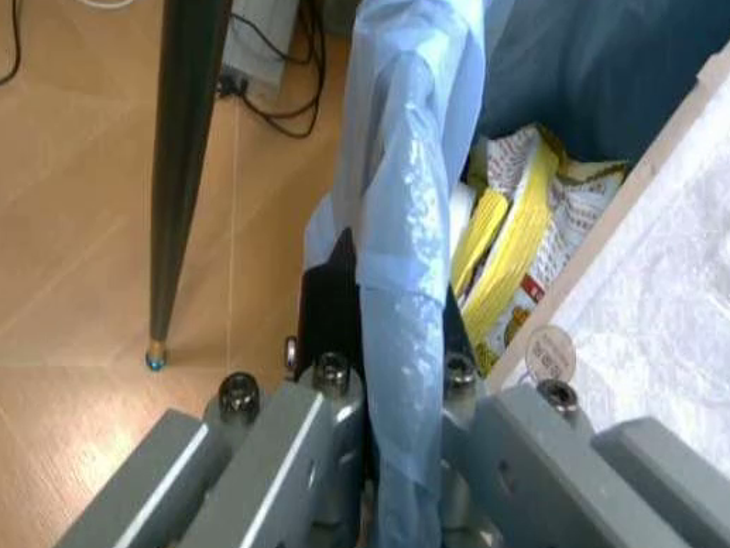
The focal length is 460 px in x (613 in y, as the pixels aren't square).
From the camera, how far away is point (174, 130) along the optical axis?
363 mm

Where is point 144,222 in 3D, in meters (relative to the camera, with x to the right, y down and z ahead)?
(-0.390, -0.068, 0.781)

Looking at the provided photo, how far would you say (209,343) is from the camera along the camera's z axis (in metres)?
0.767

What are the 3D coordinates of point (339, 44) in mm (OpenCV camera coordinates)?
(-59, -395, 1037)

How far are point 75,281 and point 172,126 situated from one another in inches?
19.31

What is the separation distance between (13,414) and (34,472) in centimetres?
7.4

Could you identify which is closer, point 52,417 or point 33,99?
point 52,417

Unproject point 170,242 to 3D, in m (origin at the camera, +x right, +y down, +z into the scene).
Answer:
(-0.205, -0.025, 0.467)

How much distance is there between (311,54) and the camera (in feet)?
3.294

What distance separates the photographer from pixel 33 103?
2.523ft

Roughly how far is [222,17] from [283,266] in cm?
55.8

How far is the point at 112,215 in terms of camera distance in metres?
0.766

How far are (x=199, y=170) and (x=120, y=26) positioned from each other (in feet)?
2.101

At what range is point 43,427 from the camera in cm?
65.2

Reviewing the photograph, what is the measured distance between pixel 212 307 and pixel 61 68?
44.8 centimetres

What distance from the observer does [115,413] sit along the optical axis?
0.689 m

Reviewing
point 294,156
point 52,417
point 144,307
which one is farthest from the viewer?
point 294,156

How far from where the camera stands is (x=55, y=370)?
2.218ft

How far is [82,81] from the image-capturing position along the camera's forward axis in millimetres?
811

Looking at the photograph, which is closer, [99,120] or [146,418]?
[146,418]

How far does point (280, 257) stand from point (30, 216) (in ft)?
1.392

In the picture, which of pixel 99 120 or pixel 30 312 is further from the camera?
pixel 99 120

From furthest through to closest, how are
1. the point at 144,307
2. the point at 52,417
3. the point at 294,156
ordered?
the point at 294,156, the point at 144,307, the point at 52,417
